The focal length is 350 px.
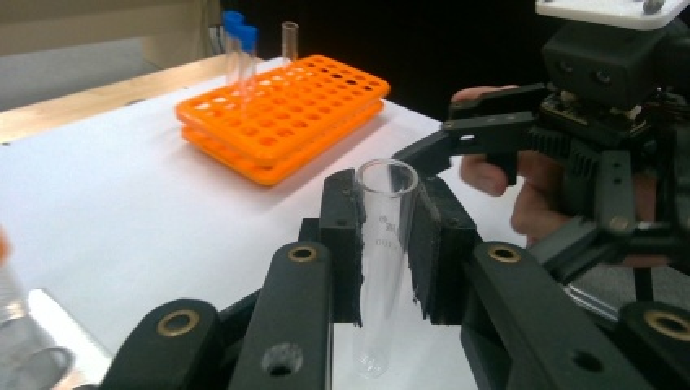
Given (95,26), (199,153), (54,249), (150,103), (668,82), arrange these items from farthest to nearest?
(95,26)
(150,103)
(199,153)
(54,249)
(668,82)

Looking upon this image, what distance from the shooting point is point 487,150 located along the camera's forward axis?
201 mm

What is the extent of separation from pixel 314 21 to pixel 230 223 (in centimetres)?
114.1

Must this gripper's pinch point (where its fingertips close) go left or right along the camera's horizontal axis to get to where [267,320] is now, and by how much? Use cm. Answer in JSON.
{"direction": "left", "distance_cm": 2.2}

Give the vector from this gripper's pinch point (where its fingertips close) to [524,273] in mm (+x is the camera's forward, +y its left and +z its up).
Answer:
(-45, -24, -13)

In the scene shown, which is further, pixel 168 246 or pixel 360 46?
pixel 360 46

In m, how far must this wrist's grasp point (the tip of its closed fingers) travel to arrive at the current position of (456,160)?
0.335

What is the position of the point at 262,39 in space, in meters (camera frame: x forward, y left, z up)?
(1.400, 0.325, 0.618)

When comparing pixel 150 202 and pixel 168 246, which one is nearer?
pixel 168 246

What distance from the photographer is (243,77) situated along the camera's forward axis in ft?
1.080

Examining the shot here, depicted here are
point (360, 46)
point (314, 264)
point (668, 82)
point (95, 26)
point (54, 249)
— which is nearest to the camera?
point (314, 264)

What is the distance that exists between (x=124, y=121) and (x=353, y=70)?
284 mm

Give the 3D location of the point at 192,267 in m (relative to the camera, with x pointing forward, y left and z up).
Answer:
(0.262, 0.113, -0.054)

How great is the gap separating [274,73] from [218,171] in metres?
0.156

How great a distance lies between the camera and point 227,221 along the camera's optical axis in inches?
11.88

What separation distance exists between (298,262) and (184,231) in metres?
0.247

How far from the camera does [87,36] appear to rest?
1.342 metres

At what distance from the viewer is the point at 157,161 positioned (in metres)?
0.347

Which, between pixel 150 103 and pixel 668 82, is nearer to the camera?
pixel 668 82

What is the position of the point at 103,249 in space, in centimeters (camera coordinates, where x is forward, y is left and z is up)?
(26.1, 18.0, -4.1)

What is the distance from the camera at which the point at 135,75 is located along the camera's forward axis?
186.4 cm

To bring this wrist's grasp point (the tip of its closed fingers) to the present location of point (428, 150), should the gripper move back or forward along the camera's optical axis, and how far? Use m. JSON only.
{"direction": "forward", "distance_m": 0.093}

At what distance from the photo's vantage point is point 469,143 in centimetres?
20.4

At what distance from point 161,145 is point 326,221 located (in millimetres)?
345

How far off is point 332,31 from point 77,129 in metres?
1.013

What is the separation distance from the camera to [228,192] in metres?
0.328

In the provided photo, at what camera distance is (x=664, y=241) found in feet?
0.423
